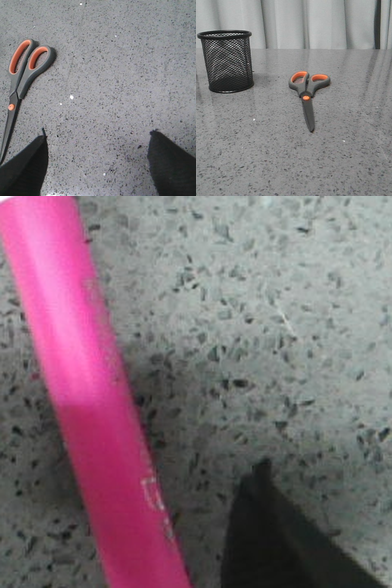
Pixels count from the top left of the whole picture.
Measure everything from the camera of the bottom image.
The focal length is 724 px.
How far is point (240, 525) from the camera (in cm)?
10.7
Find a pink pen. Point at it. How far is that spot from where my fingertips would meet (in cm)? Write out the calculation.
Where the fingertips would meet: pixel (91, 525), depth ≈ 11.6 cm
Pink pen: pixel (102, 436), depth ≈ 13.5 cm
Ahead = object depth - fingertip depth = 13.5 - 11.6 = 1.9 cm
Right of the fingertips ≈ 0.2 cm
Down from the fingertips ≈ -1.1 cm
Distance = sqrt(ahead^2 + right^2 + down^2) = sqrt(1.9^2 + 0.2^2 + (-1.1)^2) = 2.2 cm
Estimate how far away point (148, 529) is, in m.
0.136
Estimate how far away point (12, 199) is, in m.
0.134
